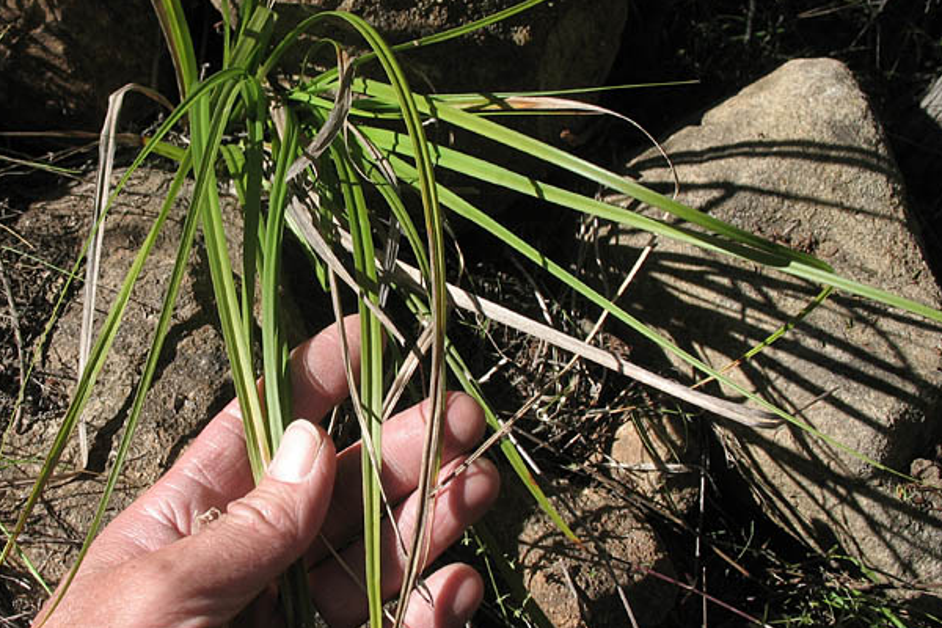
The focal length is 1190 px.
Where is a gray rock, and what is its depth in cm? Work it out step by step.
Location: (123, 368)
Edge pixels: (54, 581), (164, 173)
Apparent size = √((164 − 54)² + (581 − 173)²) = 423 px
Physical size ≈ 15.9 cm
Depth = focal length × physical size ÷ apparent size = 1190 × 15.9 ÷ 423 = 44.7 cm
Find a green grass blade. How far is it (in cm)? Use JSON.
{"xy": [368, 383], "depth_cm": 39.3}
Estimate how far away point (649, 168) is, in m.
0.500
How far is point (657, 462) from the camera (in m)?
0.479
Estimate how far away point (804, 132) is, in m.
0.492
